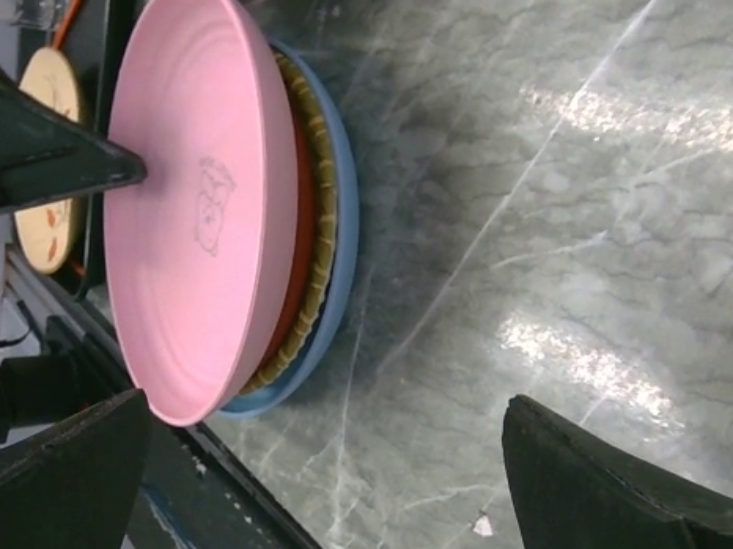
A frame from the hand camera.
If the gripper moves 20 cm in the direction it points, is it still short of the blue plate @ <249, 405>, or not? no
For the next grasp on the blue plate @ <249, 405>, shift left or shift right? left
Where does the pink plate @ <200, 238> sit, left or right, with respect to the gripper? left
